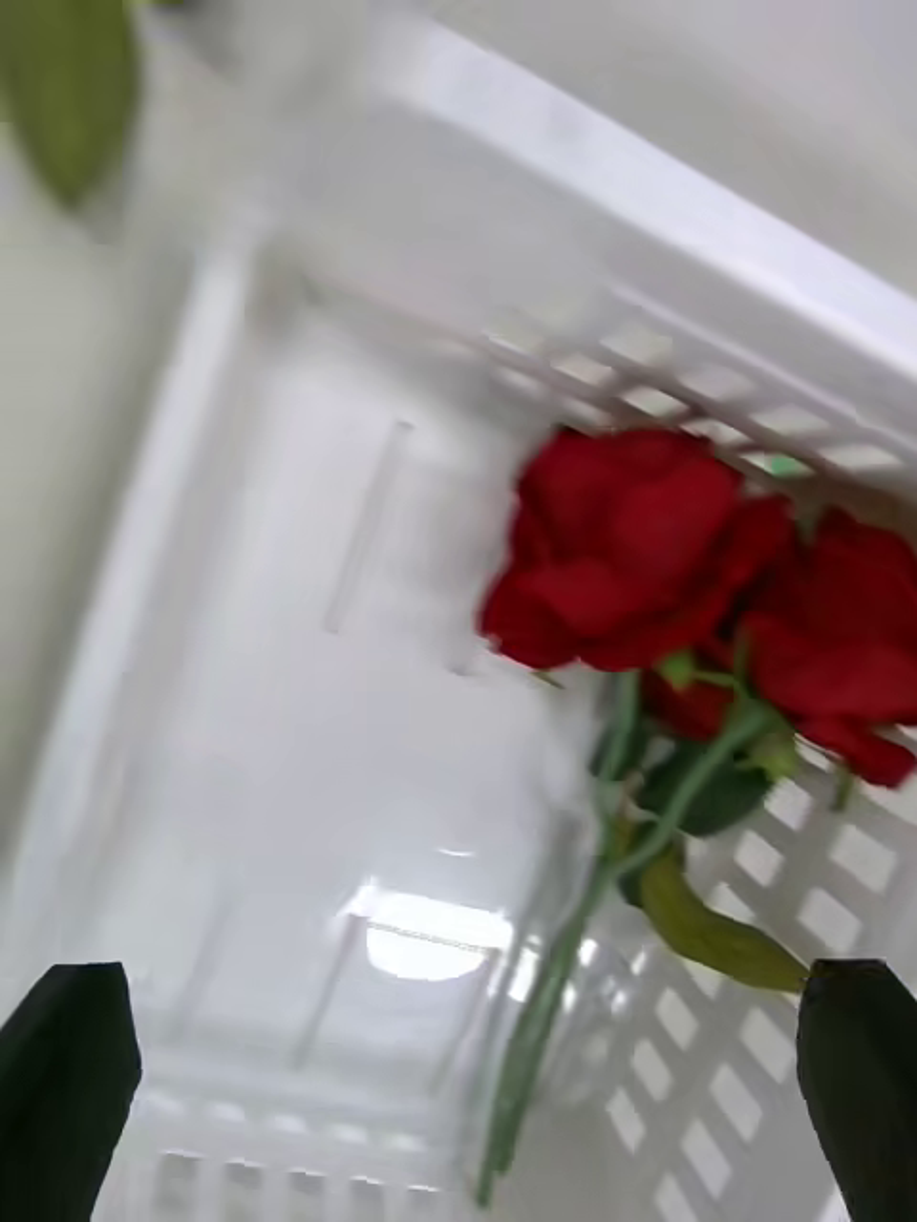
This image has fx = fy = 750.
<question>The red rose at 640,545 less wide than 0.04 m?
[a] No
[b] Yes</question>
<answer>[a] No</answer>
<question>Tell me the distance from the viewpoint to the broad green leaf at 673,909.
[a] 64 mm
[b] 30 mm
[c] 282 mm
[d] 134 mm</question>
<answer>[c] 282 mm</answer>
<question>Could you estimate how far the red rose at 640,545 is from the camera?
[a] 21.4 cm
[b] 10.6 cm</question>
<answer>[a] 21.4 cm</answer>
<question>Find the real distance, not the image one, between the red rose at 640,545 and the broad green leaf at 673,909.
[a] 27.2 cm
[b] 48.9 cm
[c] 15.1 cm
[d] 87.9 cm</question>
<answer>[c] 15.1 cm</answer>
